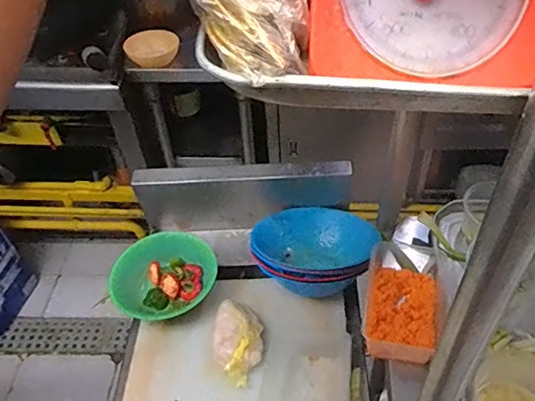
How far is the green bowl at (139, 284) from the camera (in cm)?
87.1
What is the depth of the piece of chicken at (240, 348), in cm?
80.2
